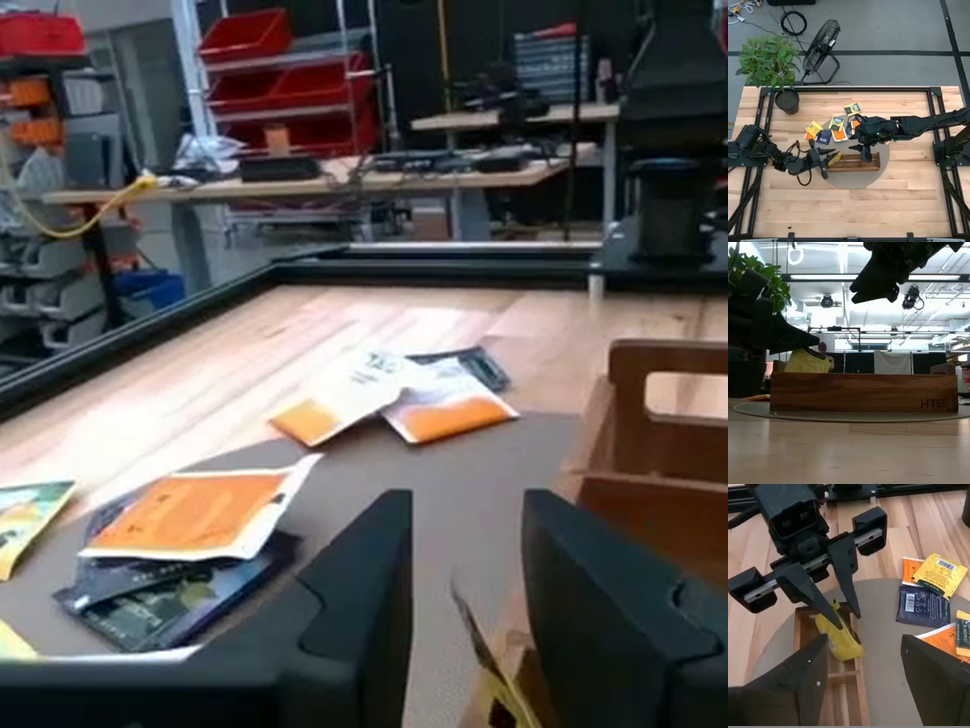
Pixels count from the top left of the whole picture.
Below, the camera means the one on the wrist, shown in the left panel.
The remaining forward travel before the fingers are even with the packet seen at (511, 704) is 1.7 cm.
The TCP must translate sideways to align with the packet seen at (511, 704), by 1.1 cm to the right.
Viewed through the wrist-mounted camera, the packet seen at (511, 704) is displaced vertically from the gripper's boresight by 5.1 cm down.
